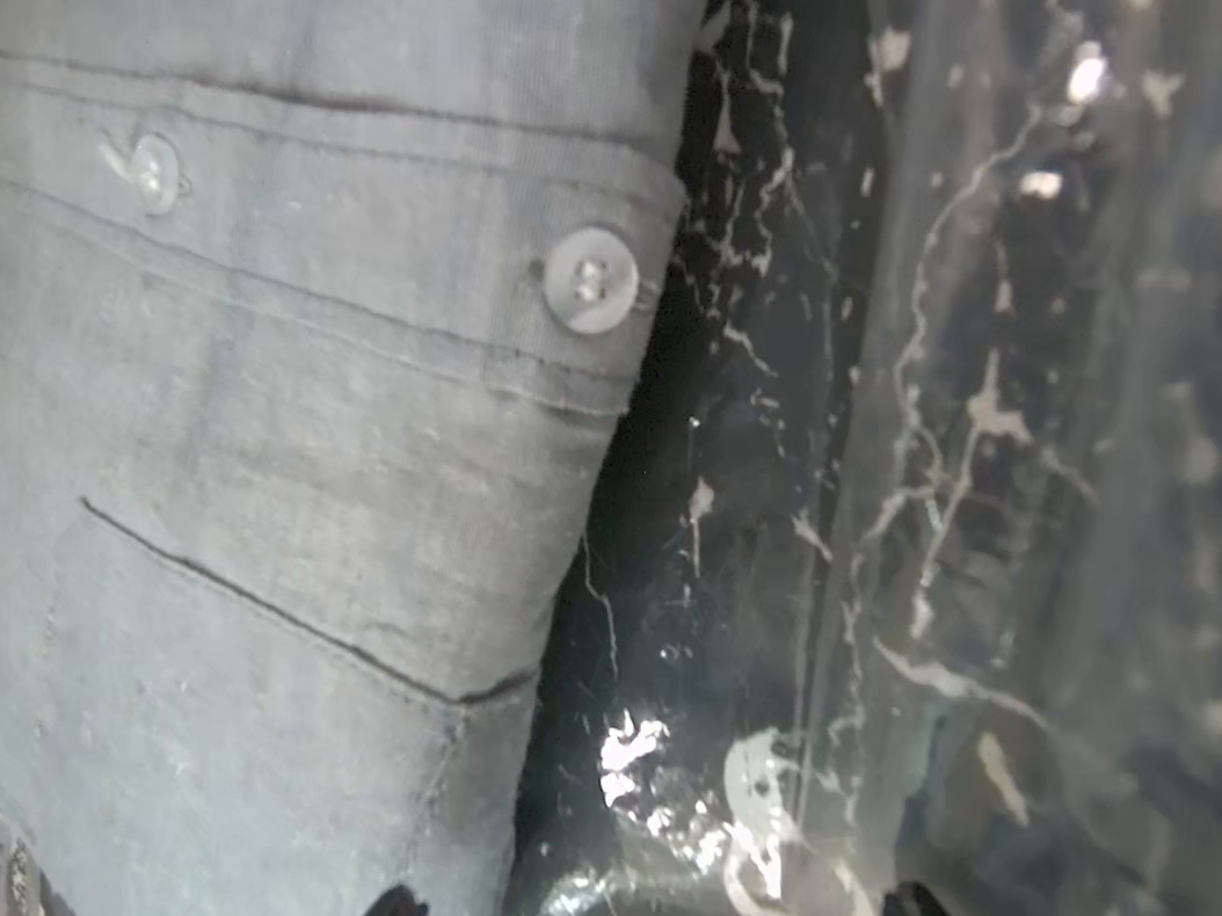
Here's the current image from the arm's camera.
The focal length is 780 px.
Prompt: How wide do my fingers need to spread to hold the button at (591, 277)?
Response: Around 0.5 inches across.

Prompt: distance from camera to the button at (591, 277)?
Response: The button at (591, 277) sits about 3.9 inches away.

